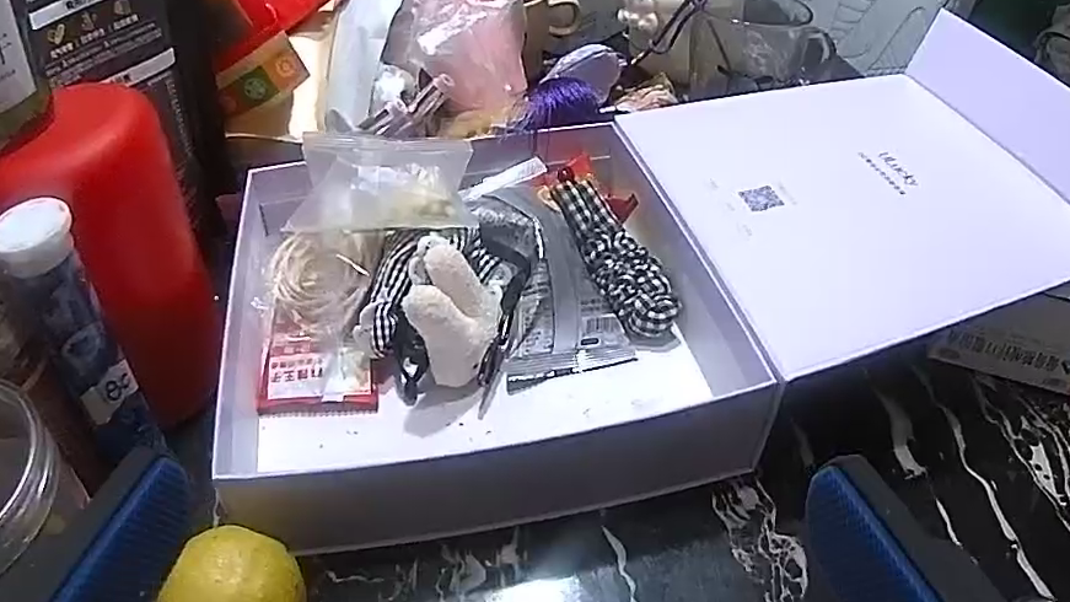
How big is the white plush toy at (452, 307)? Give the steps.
Actual size ≈ 5.5 cm
Edges: (430, 375), (467, 262)
Size in the image = √((467 - 430)² + (375 - 262)²) = 119 px
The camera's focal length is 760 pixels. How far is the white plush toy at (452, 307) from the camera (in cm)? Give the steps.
Distance = focal length × actual size / size in the image = 760 × 5.5 / 119 = 35.1 cm
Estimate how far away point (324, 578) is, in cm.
27.9
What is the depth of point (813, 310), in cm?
30.1
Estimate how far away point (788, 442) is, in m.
0.322
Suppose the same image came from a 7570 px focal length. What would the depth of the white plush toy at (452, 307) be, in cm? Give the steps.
Distance = focal length × actual size / size in the image = 7570 × 5.5 / 119 = 349.9 cm
